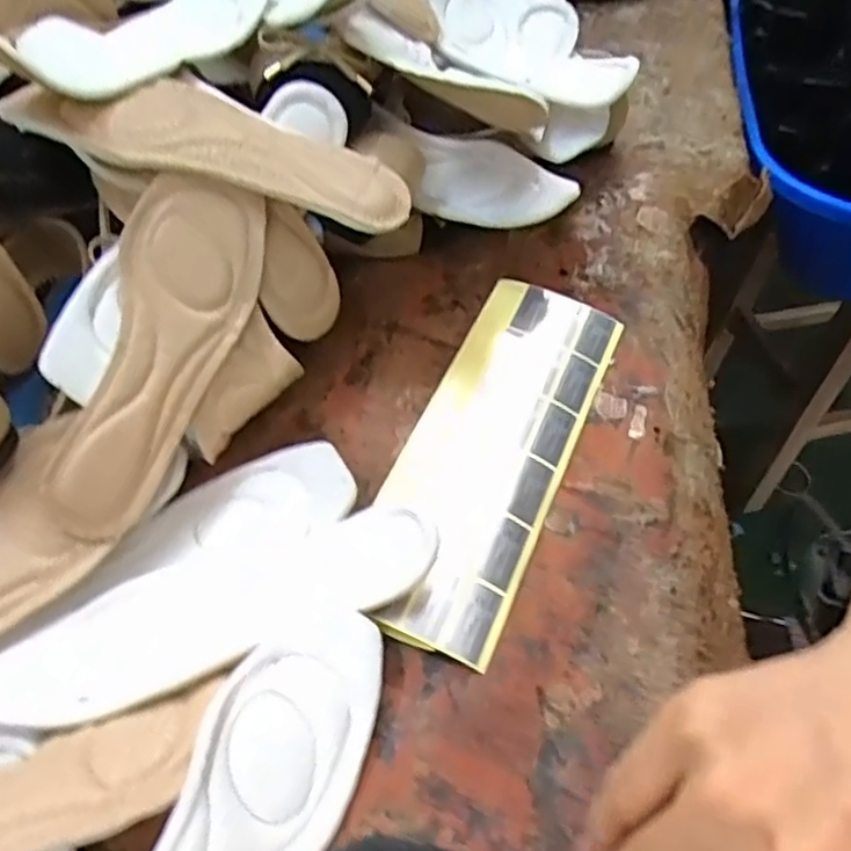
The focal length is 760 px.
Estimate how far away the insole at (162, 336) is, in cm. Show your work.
Edges: (223, 183), (83, 538)
Real span ≈ 20.0 cm
Span in the image = sqrt((223 - 83)^2 + (538 - 183)^2) = 382 px
Depth = focal length * real span / span in the image = 760 * 20.0 / 382 = 39.8 cm
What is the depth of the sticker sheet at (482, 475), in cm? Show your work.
Edges: (548, 291), (406, 644)
Real span ≈ 22.1 cm
Span in the image = sqrt((548 - 406)^2 + (644 - 291)^2) = 380 px
Depth = focal length * real span / span in the image = 760 * 22.1 / 380 = 44.2 cm
